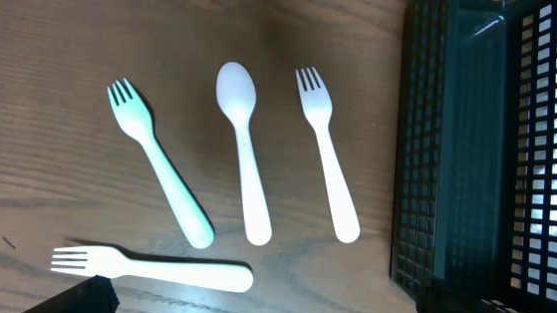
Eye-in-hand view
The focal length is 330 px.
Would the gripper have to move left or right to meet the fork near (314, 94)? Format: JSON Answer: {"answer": "right"}
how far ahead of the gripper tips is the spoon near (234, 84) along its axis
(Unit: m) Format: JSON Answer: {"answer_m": 0.214}
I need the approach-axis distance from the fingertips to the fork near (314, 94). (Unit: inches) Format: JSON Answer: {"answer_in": 8.6}
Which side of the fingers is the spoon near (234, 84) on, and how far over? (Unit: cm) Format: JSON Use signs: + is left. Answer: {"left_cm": 2.3}
